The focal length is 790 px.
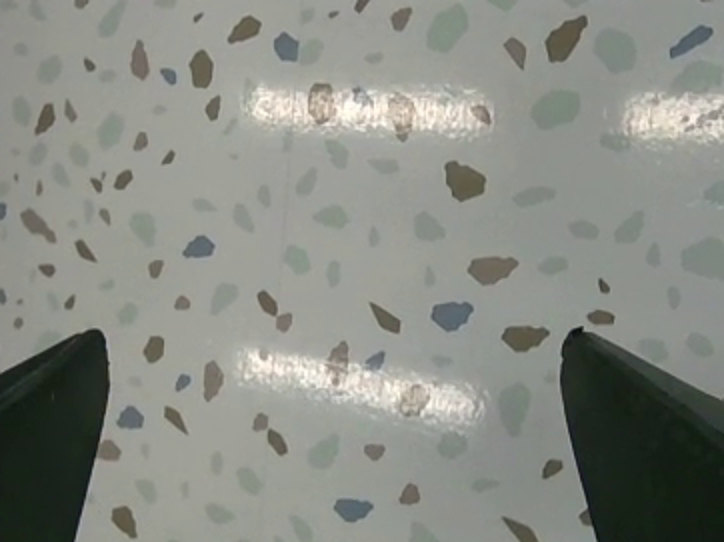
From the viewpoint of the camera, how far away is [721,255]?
29.0cm

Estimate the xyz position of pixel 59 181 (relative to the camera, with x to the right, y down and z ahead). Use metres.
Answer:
(-0.169, -0.050, 0.432)

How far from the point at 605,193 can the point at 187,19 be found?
22.1 centimetres

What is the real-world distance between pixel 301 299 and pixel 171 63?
140 mm

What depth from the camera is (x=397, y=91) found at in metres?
0.342

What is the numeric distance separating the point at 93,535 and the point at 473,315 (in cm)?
25.5

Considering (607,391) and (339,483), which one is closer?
(607,391)

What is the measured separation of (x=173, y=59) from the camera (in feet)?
1.293

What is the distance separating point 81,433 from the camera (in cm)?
13.2

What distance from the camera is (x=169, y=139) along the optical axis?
39.8 cm

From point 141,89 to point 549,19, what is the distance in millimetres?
211

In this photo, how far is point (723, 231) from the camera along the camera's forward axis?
0.950ft

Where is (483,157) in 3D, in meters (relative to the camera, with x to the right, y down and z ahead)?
(0.050, -0.047, 0.327)

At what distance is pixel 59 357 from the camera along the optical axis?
0.411 ft

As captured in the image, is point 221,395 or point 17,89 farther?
point 17,89

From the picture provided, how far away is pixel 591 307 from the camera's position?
12.27 inches

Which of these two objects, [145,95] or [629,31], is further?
[145,95]

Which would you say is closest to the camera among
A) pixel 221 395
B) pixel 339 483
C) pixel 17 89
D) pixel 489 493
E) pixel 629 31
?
pixel 629 31

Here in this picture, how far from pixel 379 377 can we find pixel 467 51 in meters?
0.146

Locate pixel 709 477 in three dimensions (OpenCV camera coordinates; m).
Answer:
(0.040, 0.024, 0.092)

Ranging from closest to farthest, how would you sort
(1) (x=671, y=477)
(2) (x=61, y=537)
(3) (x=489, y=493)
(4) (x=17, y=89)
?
(1) (x=671, y=477)
(2) (x=61, y=537)
(3) (x=489, y=493)
(4) (x=17, y=89)

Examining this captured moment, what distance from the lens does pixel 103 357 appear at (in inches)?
5.70

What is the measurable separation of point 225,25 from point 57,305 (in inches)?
7.23
